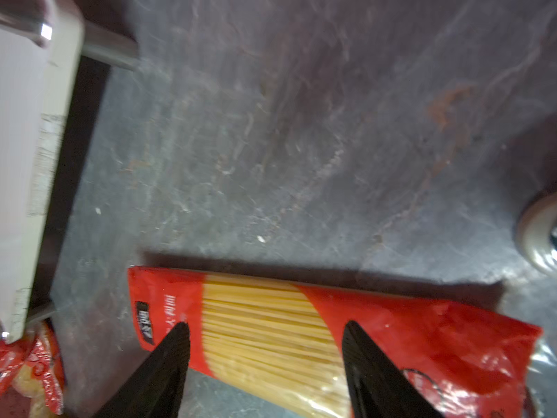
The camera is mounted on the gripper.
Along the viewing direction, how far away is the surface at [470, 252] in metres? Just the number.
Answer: 0.122
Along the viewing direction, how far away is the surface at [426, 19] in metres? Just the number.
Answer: 0.113
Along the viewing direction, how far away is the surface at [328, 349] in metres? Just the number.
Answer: 0.141
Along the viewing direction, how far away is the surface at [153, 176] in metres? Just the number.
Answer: 0.220
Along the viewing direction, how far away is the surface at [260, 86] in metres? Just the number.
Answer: 0.155
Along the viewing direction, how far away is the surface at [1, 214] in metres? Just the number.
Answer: 0.255
